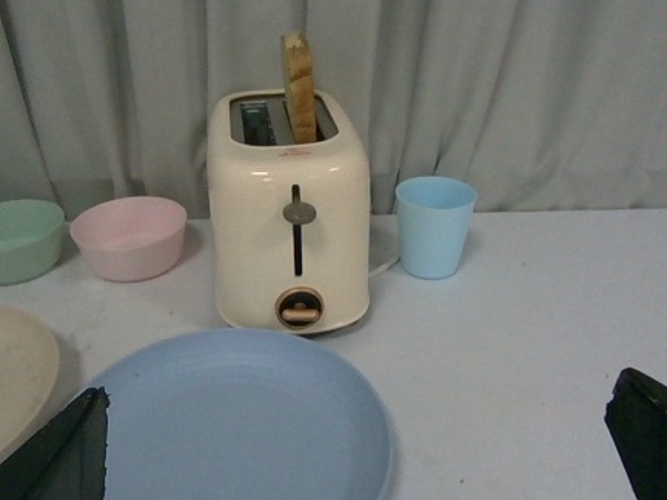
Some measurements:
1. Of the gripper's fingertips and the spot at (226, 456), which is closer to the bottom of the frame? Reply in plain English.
The spot at (226, 456) is closer to the bottom edge than the gripper's fingertips.
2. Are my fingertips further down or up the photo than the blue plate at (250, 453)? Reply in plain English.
In the photo, the fingertips appear further up.
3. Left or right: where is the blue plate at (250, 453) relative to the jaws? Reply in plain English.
Relative to my fingers, the blue plate is on my left.
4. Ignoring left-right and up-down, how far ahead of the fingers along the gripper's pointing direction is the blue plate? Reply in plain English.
Along the tool axis, the blue plate sits beyond the tool tip by 22.4cm.
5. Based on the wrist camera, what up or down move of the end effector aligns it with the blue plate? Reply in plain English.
Measured in the wrist cam image, the blue plate's vertical distance from the end effector's aim line is 26.4cm down.
